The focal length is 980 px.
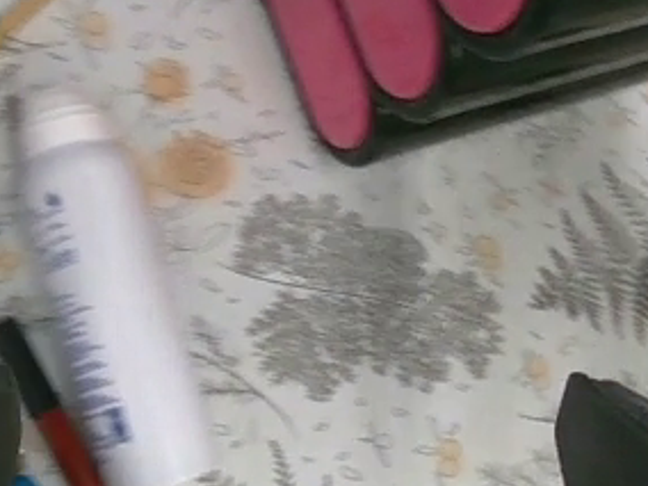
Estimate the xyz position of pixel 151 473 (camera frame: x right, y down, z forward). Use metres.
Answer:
(-0.061, 0.082, 0.343)

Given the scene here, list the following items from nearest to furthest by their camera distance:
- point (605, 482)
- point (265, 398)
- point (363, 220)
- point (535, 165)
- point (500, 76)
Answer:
point (605, 482)
point (500, 76)
point (265, 398)
point (363, 220)
point (535, 165)

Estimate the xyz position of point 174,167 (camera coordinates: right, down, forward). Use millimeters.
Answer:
(-63, -31, 415)

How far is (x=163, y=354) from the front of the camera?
0.355 m

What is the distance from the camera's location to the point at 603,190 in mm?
494

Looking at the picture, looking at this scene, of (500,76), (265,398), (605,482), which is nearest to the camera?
(605,482)

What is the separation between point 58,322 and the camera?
0.359 meters

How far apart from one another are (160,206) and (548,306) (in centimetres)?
18.9

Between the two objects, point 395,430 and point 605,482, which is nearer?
point 605,482

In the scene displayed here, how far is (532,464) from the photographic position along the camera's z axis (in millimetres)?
446

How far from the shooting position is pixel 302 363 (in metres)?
0.416

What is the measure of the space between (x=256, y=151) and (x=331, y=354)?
9.4 centimetres

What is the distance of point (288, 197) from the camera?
0.431 meters

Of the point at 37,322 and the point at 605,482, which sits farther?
the point at 37,322

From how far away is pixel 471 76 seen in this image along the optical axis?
0.344 m

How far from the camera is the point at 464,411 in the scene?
0.439 metres

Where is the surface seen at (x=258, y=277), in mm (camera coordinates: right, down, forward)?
(-28, 15, 418)

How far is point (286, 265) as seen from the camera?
0.424 meters

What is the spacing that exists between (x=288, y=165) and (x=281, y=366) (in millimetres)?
89

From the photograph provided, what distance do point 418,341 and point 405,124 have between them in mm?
102

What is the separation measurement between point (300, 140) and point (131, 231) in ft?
0.353

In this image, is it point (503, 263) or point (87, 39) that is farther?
point (503, 263)

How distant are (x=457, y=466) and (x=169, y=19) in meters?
0.233
